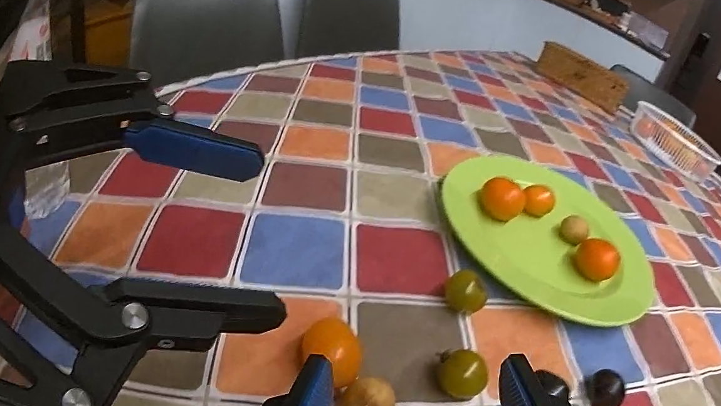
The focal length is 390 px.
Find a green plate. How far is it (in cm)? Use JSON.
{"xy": [523, 251], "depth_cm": 31.4}
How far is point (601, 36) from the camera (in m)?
1.56
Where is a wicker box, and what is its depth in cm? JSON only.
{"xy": [562, 64], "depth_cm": 87.7}
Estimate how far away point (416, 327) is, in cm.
23.6
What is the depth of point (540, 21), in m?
1.70
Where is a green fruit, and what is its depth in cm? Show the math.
Pixel: (461, 370)
Endpoints: (437, 374), (488, 374)
Size in pixels = 488 − 437 = 51 px
Physical size ≈ 2.7 cm
Depth = focal length × physical size ÷ size in pixels = 390 × 2.7 ÷ 51 = 20.6 cm
